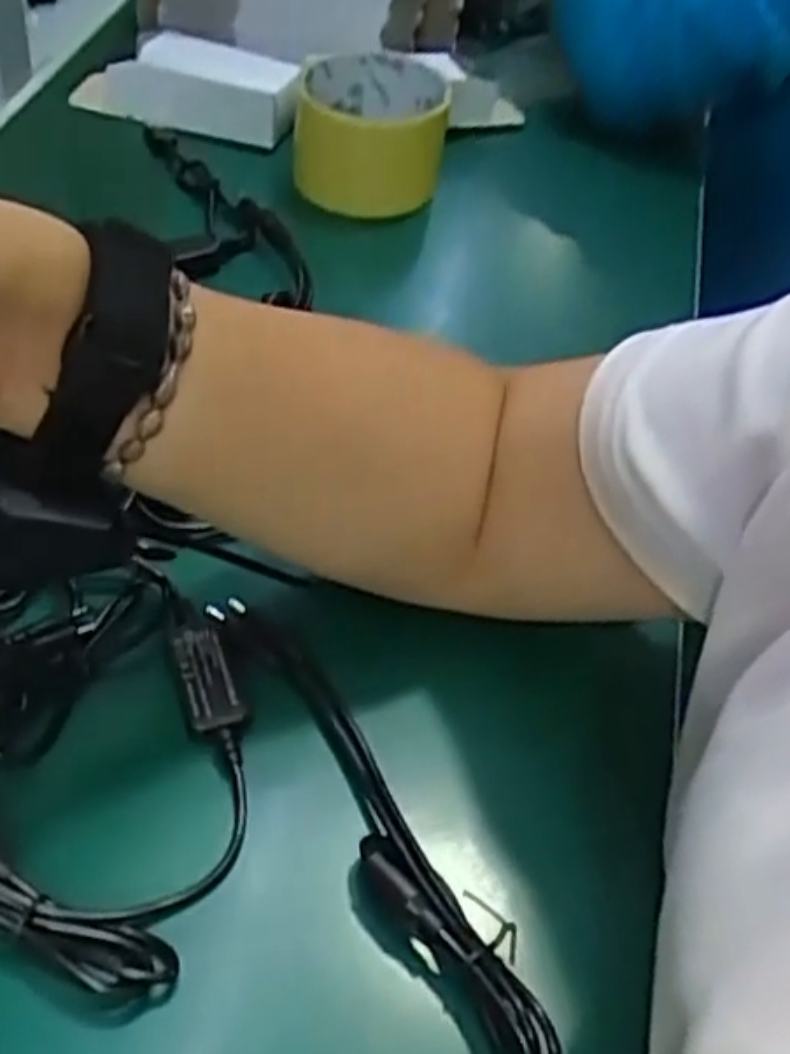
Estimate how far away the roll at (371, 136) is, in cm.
59.3
